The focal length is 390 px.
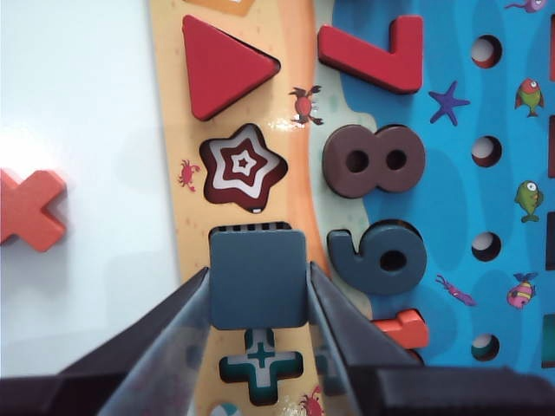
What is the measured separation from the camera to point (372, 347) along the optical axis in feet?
0.24

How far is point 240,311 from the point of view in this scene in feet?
0.42

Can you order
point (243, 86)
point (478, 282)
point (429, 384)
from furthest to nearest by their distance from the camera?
point (478, 282) → point (243, 86) → point (429, 384)

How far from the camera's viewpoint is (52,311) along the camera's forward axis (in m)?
0.15

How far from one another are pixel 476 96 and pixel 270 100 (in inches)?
3.11

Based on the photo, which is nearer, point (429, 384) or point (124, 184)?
point (429, 384)

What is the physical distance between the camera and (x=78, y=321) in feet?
0.51

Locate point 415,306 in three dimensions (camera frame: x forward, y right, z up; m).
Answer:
(0.165, 0.056, -0.042)

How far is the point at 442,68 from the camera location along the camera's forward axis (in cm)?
15.0

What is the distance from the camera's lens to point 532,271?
6.48 inches

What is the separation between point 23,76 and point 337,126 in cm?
11.4

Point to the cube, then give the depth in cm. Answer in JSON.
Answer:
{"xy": [259, 276], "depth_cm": 12.7}

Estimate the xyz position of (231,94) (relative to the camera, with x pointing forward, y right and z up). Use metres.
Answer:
(0.142, -0.019, 0.040)

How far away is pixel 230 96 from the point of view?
142mm

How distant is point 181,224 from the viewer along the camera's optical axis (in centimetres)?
15.7

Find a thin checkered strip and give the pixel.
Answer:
[251,228]

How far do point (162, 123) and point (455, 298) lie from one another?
5.43 inches

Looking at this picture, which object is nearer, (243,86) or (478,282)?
(243,86)

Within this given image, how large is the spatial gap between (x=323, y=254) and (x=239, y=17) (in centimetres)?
9.6
